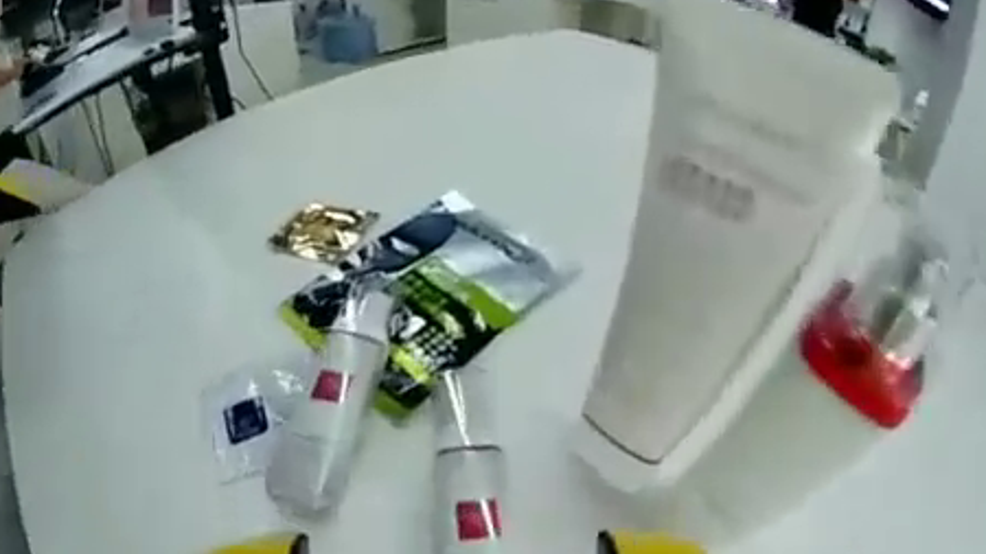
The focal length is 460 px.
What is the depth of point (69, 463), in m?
0.185
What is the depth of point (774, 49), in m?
0.066
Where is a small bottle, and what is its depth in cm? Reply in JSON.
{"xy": [310, 471], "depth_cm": 16.6}
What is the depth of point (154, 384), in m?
0.225
